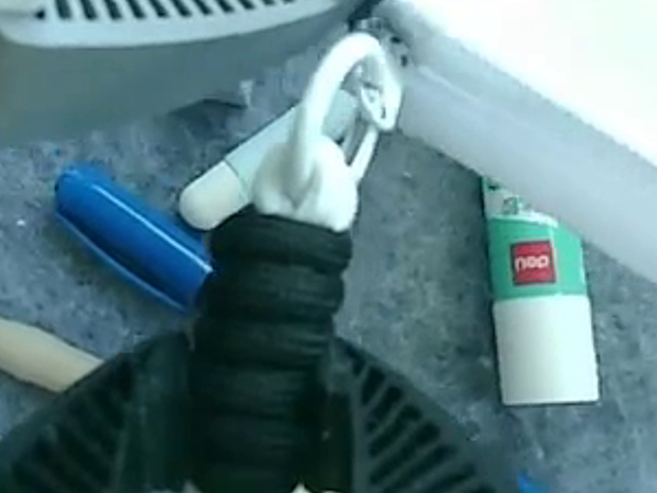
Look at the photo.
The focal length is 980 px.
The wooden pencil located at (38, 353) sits 0.209m from the camera.
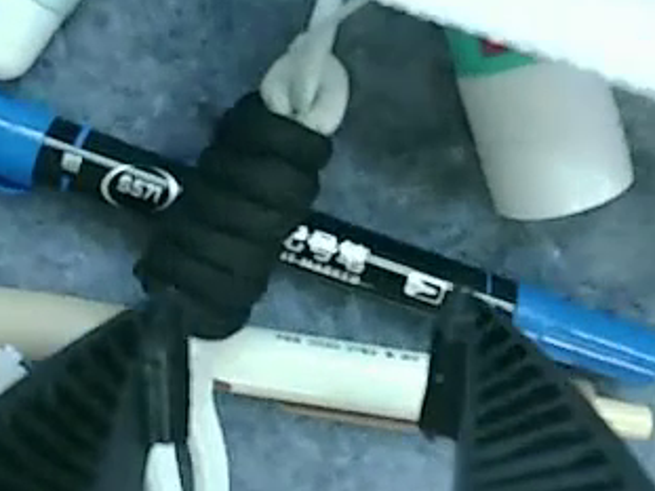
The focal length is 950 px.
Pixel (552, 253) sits 0.152m from the camera.
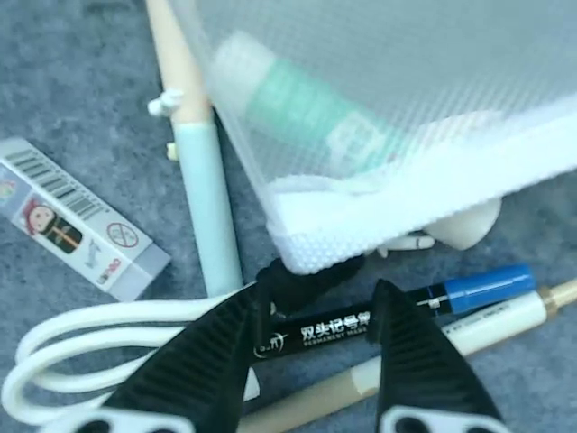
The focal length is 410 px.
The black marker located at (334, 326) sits 0.128m from the camera.
